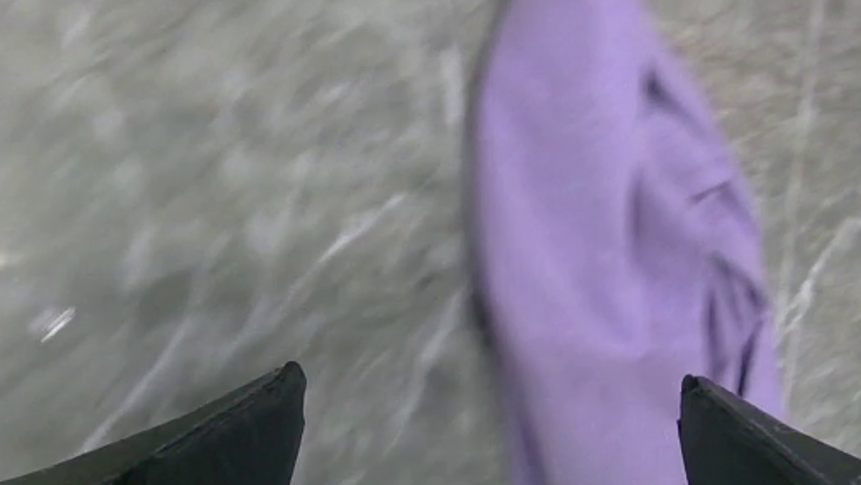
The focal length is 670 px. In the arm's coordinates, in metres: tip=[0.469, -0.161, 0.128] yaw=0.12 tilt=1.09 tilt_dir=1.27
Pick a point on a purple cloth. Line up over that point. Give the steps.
Purple cloth: pixel (622, 262)
Spot straight below the gripper: (310, 371)
Gap right in the image ≈ 0.117 m
Gap up in the image ≈ 0.045 m
Image right, in the arm's axes = (cos(yaw), sin(yaw)) = (cos(0.12), sin(0.12)) = (0.993, 0.120)
Image up, in the arm's axes = (-sin(yaw), cos(yaw)) = (-0.120, 0.993)
Move = gap right × image right + gap up × image up = 0.117 × (0.993, 0.120) + 0.045 × (-0.120, 0.993) = (0.111, 0.059) m
Target = tip + move = (0.469, -0.161) + (0.111, 0.059) = (0.580, -0.102) m
Length of the move = √(0.111² + 0.059²) = 0.126 m
Lined up before moving (within 0.02 m)? 0.126 ≥ 0.02, so no
